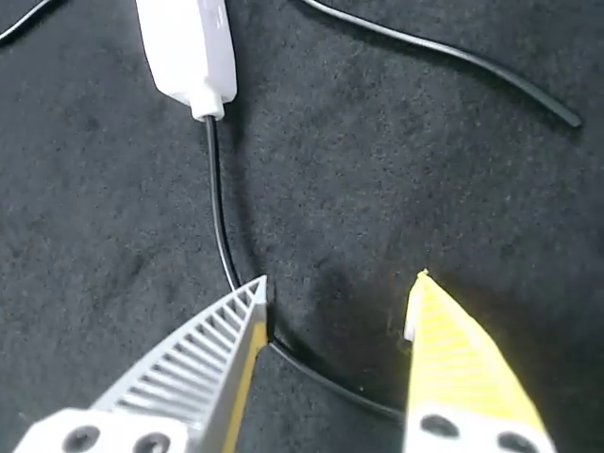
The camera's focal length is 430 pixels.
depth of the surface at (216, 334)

104 millimeters

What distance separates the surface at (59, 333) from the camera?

165 millimeters

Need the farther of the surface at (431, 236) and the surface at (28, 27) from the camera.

the surface at (28, 27)

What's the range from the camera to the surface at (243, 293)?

119 millimeters

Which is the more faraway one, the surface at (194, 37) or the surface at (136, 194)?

the surface at (136, 194)

